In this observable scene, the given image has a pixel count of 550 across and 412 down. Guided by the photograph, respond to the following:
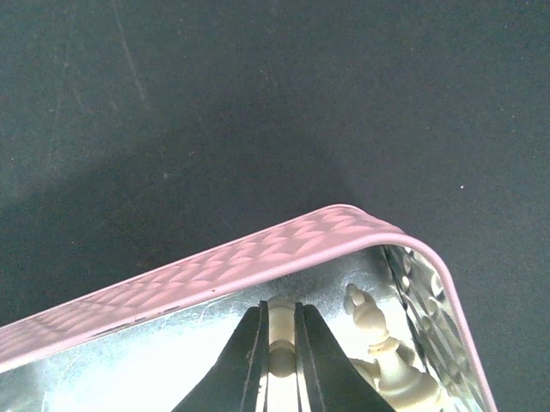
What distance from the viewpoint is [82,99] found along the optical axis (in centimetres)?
10.9

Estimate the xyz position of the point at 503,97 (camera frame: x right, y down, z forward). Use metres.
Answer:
(0.074, -0.035, 0.107)

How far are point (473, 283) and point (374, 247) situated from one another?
0.037m

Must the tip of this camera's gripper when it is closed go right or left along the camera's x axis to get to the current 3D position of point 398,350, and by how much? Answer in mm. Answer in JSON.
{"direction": "right", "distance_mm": 36}

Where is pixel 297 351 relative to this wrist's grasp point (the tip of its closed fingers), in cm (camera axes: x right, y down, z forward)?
(0.3, 0.0, -1.9)

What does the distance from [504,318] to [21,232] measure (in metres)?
0.167

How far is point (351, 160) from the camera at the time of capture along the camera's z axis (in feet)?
0.358

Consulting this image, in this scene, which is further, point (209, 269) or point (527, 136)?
point (527, 136)

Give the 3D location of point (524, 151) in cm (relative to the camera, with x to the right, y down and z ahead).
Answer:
(8.2, -1.8, 10.8)

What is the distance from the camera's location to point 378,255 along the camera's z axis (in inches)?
4.31

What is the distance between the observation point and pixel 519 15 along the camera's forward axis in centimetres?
10.5

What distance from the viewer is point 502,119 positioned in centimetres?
10.7

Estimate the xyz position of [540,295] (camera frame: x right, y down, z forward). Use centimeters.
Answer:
(9.1, 3.0, 11.2)

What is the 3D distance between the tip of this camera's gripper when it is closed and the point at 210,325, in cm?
3.0

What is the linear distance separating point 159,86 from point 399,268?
0.094 meters

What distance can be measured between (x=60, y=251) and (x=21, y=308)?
0.084 ft

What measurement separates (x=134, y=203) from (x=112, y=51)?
0.050 m

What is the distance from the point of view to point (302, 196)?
0.110 metres

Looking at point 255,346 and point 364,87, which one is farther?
point 364,87

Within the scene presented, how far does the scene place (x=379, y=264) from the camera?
0.110 m

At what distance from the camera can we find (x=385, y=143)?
0.108 metres

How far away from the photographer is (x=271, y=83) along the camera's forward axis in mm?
108

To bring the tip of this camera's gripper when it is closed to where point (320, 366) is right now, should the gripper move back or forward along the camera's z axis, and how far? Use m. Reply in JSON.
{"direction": "back", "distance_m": 0.036}

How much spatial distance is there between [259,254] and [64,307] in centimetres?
7.5
